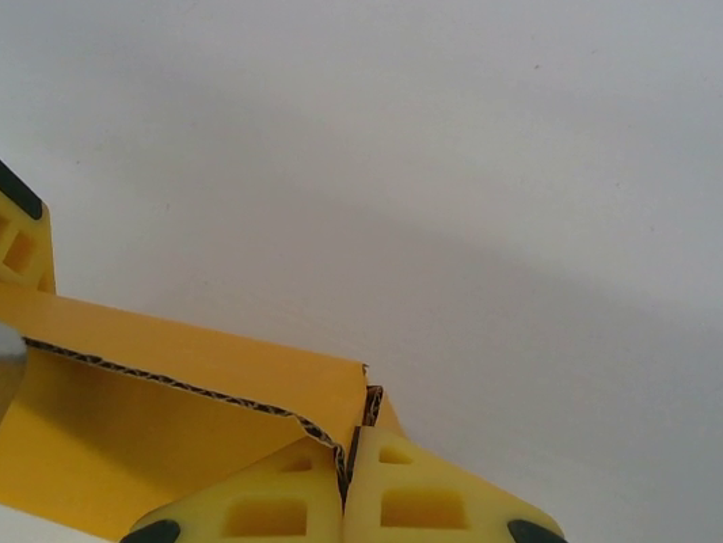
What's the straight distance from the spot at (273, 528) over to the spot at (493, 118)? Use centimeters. 22.3
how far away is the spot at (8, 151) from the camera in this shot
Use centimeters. 28.6
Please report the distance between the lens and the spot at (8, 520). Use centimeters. 20.8
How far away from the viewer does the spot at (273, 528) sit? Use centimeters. 7.2
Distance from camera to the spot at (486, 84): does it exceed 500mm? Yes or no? no
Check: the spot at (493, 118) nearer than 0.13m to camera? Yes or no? no
